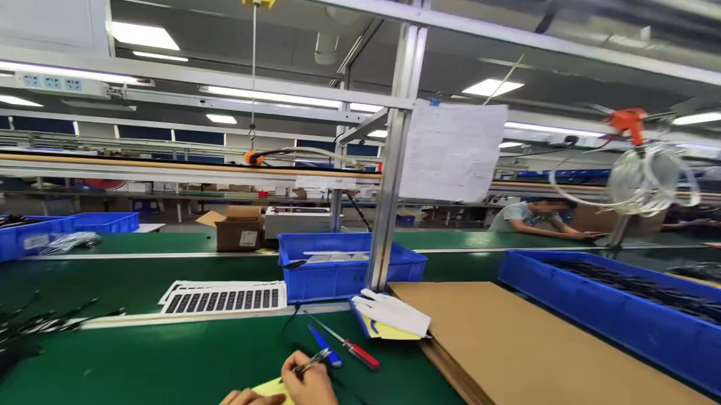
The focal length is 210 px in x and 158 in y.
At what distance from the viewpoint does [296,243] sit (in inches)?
34.02

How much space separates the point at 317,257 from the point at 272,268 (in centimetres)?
33.5

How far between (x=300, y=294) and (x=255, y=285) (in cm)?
14.9

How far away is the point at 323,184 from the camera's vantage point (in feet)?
1.715

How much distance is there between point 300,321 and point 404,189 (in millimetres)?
515

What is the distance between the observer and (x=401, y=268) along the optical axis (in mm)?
730

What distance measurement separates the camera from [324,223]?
1.078 meters

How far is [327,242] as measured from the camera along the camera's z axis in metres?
0.942

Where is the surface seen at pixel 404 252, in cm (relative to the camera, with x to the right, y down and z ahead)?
(15.9, 24.9, 83.8)

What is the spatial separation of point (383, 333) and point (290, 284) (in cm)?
28.2

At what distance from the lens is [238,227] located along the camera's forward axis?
36.49 inches

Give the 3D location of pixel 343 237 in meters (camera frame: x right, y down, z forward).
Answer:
(-0.084, 0.223, 0.997)

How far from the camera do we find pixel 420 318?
52.1 cm

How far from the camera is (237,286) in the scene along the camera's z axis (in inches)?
22.92

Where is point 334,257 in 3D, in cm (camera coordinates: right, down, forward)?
(-11.3, 32.4, 91.0)

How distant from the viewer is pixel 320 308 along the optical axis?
0.580 metres
